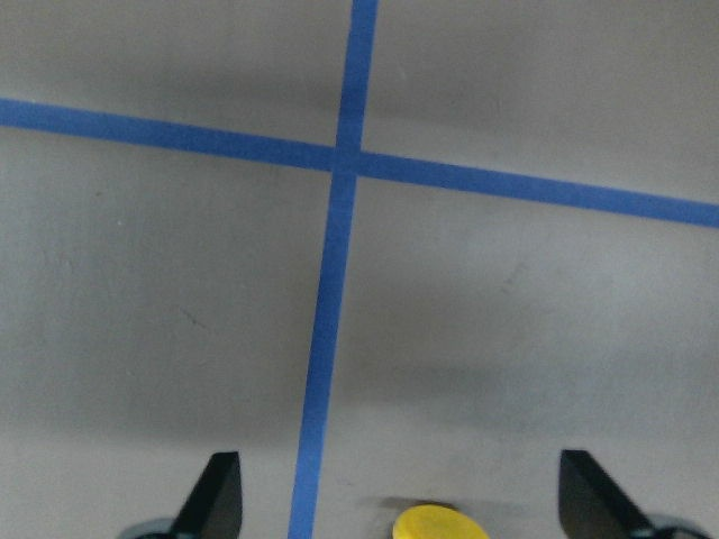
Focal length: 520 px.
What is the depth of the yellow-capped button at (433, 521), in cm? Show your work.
Physical span ≈ 3.2 cm
Edges: (396, 521), (473, 521)
Span in pixels = 473 − 396 = 77 px
Depth = focal length × physical span / span in pixels = 520 × 3.2 / 77 = 21.6 cm
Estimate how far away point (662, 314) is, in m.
0.222
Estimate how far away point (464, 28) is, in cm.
20.4
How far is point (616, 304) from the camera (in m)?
0.219
